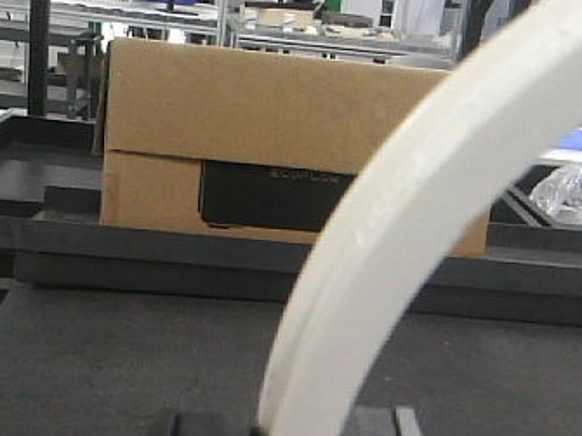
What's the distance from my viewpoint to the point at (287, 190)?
The point at (287, 190) lies at roughly 99.9 centimetres from the camera.
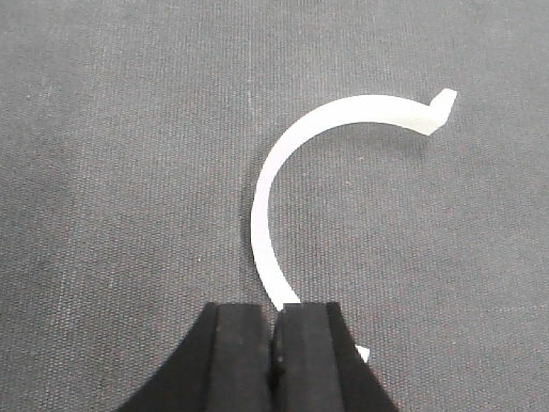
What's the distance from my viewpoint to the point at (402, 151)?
The point at (402, 151) lies at roughly 33.7 centimetres from the camera.
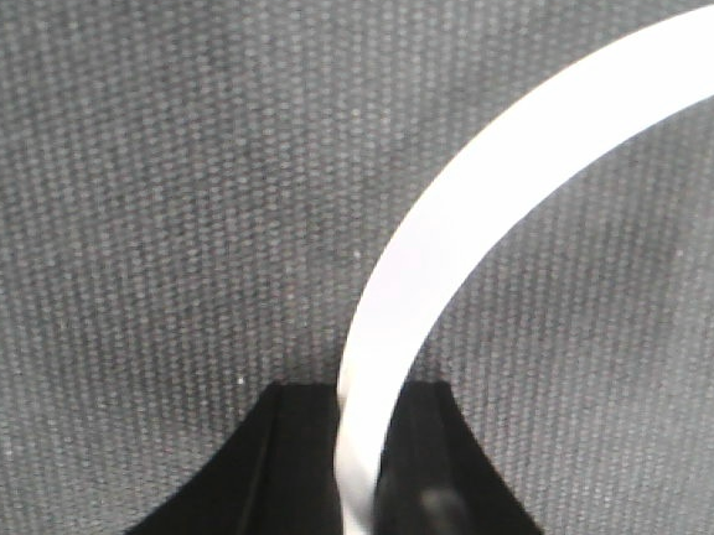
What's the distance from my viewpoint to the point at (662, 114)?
The point at (662, 114) lies at roughly 8.4 centimetres from the camera.
